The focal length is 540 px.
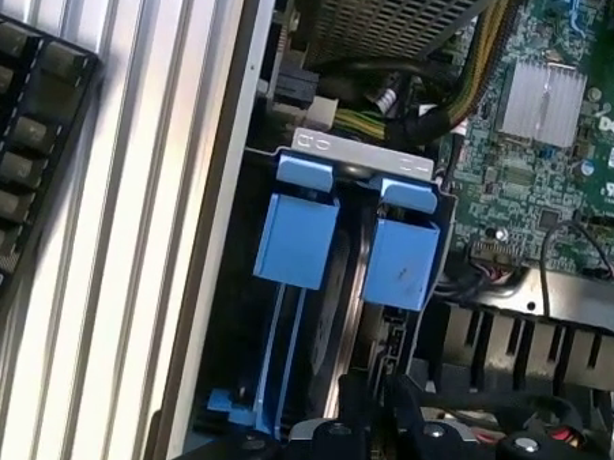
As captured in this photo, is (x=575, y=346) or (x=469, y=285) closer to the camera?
(x=575, y=346)

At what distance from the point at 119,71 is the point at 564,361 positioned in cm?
28.2

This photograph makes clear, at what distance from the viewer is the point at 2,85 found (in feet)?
0.891

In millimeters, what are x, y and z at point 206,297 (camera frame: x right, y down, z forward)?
(-28, 19, 150)

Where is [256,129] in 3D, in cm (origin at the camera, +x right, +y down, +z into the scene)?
(-1.7, -3.4, 18.3)

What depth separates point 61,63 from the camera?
0.275m

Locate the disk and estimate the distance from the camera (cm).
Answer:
(354,304), 17.5 cm

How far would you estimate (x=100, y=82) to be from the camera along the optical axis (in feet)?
1.018

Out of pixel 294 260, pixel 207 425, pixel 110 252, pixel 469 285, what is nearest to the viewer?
pixel 294 260

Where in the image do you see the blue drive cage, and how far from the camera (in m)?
(294,236), 0.164 m

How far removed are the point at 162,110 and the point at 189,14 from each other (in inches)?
2.28

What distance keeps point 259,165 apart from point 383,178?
0.128 ft

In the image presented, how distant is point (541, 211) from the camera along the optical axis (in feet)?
1.025

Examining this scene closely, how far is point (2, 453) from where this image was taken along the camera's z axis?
32.9 centimetres

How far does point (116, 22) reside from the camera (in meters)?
0.308

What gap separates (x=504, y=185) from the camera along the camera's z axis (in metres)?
0.310

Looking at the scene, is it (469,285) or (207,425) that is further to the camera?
(469,285)

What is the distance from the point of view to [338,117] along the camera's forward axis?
0.223 m

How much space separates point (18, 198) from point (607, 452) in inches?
12.27
